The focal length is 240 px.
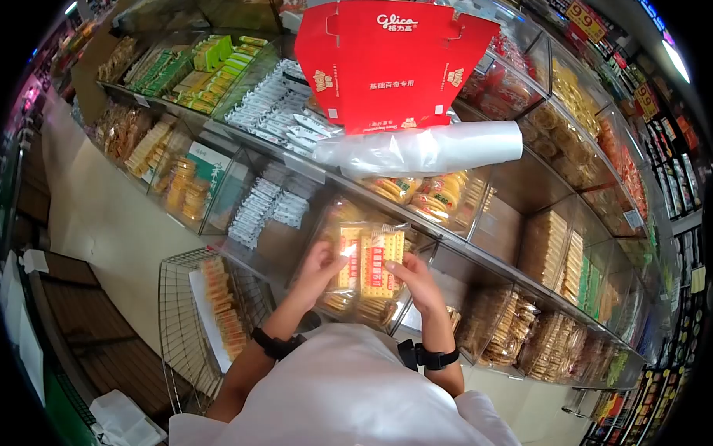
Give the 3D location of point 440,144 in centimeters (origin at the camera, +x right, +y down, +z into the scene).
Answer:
(15.2, -14.3, 39.9)

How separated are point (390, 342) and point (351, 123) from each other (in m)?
0.441

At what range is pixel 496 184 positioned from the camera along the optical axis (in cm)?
63.9

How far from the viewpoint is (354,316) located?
24.14 inches

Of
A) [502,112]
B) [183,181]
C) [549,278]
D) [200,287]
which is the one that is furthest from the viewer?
[200,287]

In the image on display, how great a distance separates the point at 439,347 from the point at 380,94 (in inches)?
17.11

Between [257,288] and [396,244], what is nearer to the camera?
[396,244]

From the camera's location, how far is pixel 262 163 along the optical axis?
2.489 ft

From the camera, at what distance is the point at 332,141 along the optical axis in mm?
374

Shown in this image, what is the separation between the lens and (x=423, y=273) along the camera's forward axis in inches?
14.41

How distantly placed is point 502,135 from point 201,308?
111.4 cm

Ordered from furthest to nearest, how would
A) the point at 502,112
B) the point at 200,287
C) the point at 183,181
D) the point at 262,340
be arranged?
the point at 200,287 → the point at 183,181 → the point at 502,112 → the point at 262,340

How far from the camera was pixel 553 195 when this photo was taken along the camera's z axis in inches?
21.67

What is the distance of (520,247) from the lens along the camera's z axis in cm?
61.9

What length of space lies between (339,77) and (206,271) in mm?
814

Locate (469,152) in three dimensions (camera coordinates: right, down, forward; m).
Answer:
(0.201, -0.126, 0.381)

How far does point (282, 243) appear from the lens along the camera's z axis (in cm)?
78.1

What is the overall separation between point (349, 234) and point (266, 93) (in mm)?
405

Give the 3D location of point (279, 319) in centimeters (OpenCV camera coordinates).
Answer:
(-12.1, 15.2, 34.1)

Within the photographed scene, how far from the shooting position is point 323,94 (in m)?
0.354

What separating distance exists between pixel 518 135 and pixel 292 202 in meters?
0.670

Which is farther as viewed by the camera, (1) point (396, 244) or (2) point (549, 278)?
(2) point (549, 278)
